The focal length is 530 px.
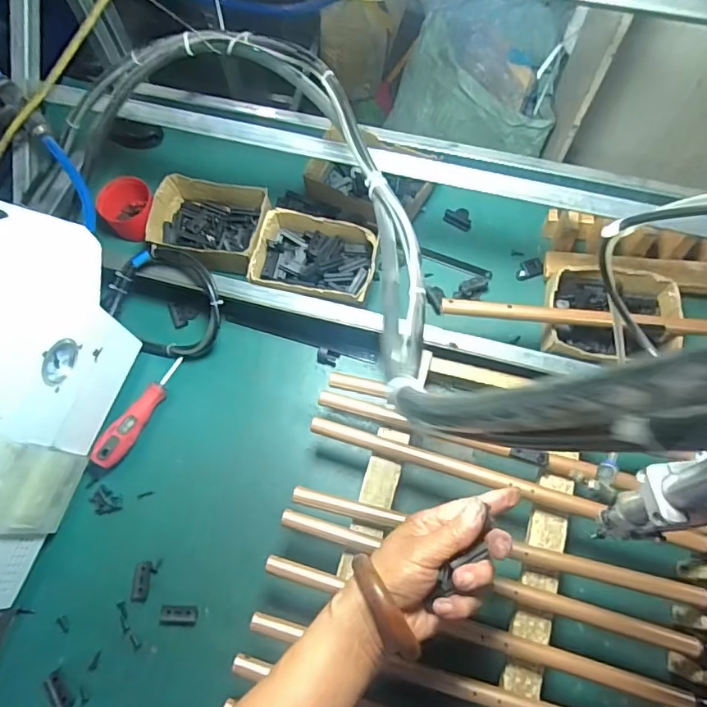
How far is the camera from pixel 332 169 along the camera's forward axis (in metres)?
0.682

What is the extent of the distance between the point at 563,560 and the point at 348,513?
0.201m

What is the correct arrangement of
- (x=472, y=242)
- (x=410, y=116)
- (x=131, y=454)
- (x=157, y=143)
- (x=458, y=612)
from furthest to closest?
(x=410, y=116) > (x=157, y=143) > (x=472, y=242) > (x=131, y=454) > (x=458, y=612)

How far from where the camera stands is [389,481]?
52.0 cm

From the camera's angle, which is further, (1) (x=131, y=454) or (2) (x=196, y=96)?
(2) (x=196, y=96)

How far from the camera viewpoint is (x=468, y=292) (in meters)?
0.633

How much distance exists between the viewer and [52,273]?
460 mm

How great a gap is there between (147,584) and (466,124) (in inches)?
32.78

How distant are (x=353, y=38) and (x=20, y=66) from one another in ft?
3.755

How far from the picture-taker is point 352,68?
5.140ft

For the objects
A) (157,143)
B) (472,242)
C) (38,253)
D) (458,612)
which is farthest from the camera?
(157,143)

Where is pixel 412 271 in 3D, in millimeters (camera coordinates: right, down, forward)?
(47, -65, 420)

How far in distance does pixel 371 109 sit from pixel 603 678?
172.7 cm

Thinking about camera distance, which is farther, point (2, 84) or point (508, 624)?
point (2, 84)

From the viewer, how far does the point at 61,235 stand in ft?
1.528

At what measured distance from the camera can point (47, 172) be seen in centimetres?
62.7

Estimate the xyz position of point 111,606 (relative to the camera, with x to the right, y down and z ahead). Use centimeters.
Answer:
(-24.9, 26.0, 54.4)

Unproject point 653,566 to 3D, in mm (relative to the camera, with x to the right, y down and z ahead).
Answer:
(298, 212, 527)

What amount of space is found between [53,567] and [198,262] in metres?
0.358

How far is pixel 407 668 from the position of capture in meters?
0.440

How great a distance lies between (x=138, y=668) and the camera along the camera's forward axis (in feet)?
1.715

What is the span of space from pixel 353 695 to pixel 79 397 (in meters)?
0.384

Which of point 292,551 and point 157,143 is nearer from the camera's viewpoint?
point 292,551
